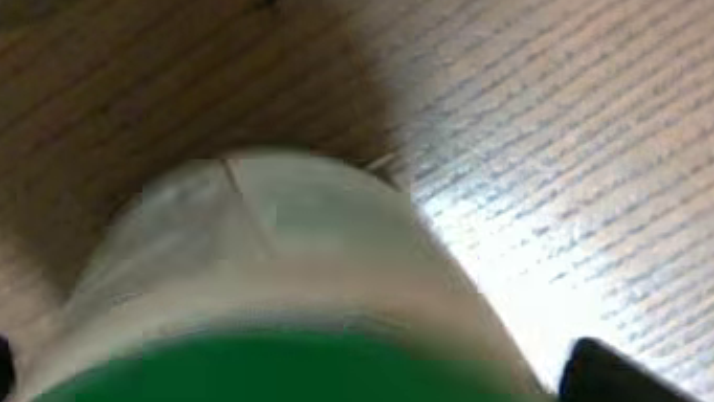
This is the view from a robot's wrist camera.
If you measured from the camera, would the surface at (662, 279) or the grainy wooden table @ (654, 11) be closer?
the grainy wooden table @ (654, 11)

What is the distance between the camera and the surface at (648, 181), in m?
0.136 metres

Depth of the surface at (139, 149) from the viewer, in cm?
11.4 centimetres

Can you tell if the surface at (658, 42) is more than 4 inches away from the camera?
yes

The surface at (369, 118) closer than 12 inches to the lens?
yes

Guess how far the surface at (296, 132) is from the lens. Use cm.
11.8 centimetres

